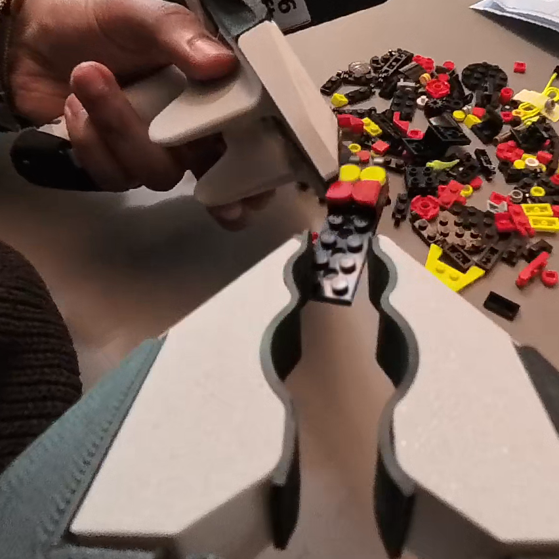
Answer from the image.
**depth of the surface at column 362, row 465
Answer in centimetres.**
Somewhere near 21.1 cm.

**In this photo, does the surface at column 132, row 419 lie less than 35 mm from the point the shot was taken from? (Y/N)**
N.

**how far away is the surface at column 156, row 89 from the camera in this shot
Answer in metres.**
Close to 0.238 m.

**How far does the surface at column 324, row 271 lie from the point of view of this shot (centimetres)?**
Approximately 14.7 cm.

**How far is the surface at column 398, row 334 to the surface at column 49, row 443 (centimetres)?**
My estimate is 6.0 cm.

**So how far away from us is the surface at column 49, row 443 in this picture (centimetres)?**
Roughly 7.9 cm from the viewpoint.

